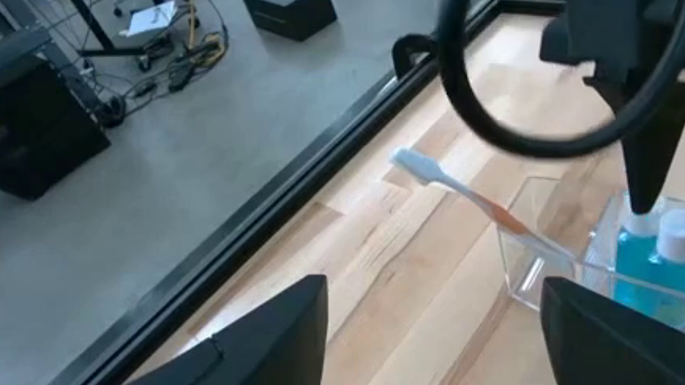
<question>the depth at the point at (194, 202)?</question>
<answer>Roughly 2.14 m from the viewpoint.</answer>
<question>Please identify which of the point at (179, 98) and the point at (344, 362) is nearest the camera.</question>
<answer>It's the point at (344, 362).</answer>
<question>Check if the point at (262, 191) is closer to camera than the point at (232, 133).</question>
<answer>Yes</answer>
<question>Okay, the point at (111, 207) versus the point at (172, 374): which one's closer to the camera?</question>
<answer>Looks like the point at (172, 374).</answer>
